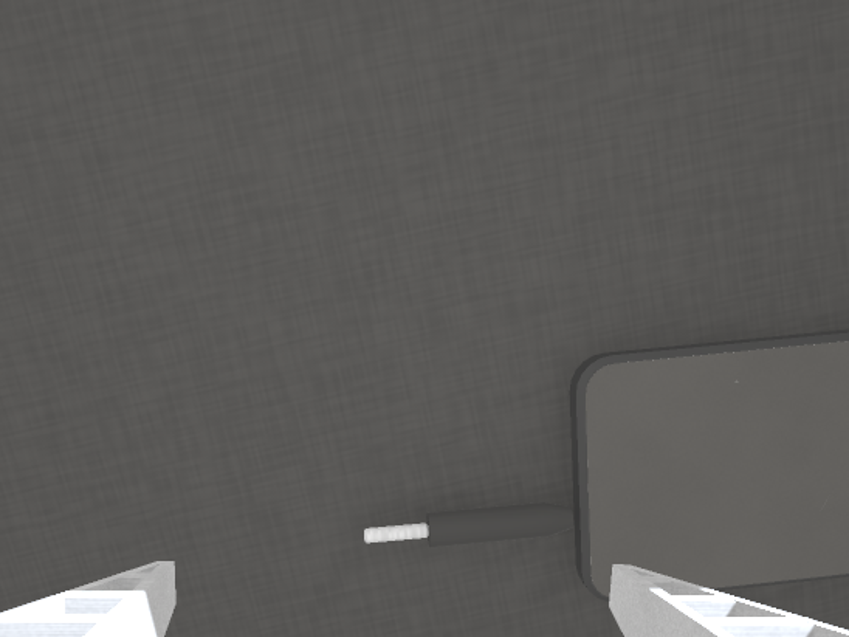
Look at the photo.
1. Need to know: does aligning with the spot at pixel [443, 634] require a leftward move of the jaws?
no
2. How far should the fingers shift up or down, in the wrist frame, to be in line with the phone?
up by 0.009 m
3. How far left or right of the fingertips is the phone?
right by 0.094 m
4. Shift needed to aim at the spot at pixel [828, 293], excluding any forward motion?
right by 0.124 m, up by 0.055 m
5. What's the left-right and up-down distance between where the gripper is pointing and the spot at pixel [535, 349]?
right by 0.042 m, up by 0.040 m
6. vertical distance from gripper axis to the spot at pixel [443, 634] (tool frame)?
down by 0.045 m
